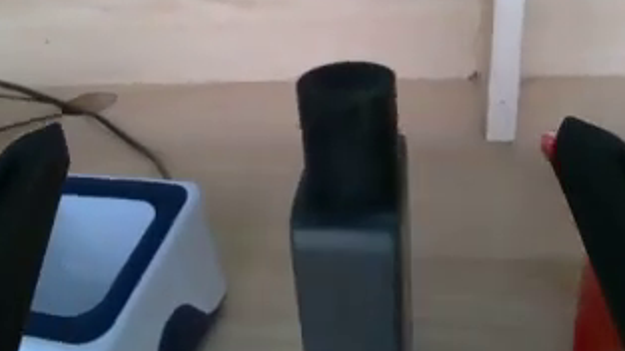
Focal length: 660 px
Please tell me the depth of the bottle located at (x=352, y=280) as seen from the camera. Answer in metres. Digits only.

0.220

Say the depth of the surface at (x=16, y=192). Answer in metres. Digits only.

0.100

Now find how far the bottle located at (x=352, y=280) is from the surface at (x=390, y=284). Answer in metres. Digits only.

0.013

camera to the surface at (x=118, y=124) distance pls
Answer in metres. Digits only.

0.533

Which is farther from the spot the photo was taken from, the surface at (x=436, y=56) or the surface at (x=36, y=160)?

surface at (x=436, y=56)

